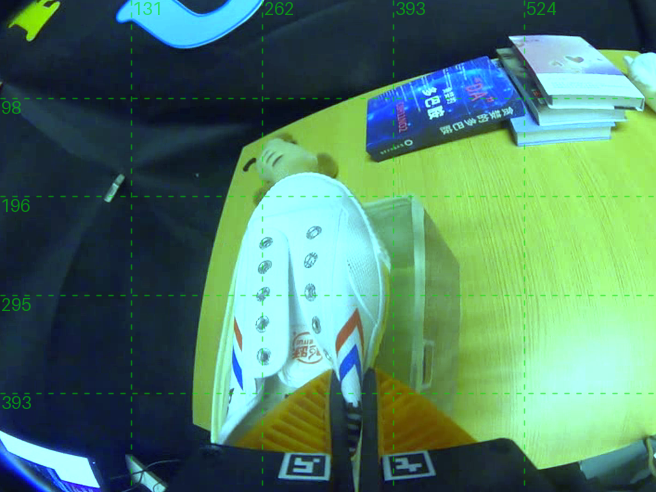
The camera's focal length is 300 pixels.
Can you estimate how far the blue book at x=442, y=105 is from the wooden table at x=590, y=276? Approximately 14.2 inches.
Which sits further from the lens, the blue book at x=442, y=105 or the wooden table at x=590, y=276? The more distant is the blue book.
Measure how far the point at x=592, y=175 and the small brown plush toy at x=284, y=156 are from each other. roughly 20.8 inches
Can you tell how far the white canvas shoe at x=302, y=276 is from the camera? Roughly 6.2 inches from the viewpoint.
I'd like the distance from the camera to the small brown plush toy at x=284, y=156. Close to 22.2 inches.
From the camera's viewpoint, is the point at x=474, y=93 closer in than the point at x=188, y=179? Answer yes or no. yes
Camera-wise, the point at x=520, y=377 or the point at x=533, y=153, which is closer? Closer: the point at x=520, y=377
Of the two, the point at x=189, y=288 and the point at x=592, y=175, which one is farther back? The point at x=189, y=288 is further.
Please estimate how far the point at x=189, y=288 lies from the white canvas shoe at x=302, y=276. Approximately 35.7 inches.
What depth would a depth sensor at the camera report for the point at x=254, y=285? Roughly 6.4 inches from the viewpoint.
